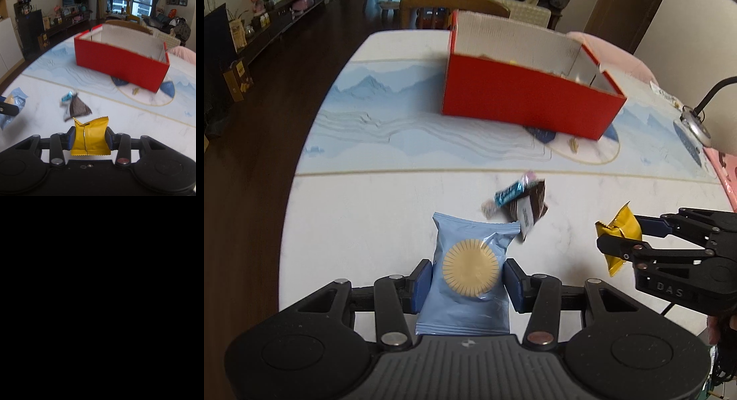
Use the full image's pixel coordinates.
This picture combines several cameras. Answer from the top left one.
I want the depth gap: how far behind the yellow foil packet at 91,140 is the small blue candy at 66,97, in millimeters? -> ~118 mm
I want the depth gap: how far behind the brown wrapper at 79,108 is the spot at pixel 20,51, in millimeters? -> ~1365 mm
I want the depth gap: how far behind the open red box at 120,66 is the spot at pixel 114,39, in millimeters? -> ~146 mm
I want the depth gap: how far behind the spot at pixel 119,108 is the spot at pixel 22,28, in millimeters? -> ~1223 mm
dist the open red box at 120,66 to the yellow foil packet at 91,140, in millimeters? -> ~236 mm
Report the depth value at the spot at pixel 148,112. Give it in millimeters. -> ~270 mm
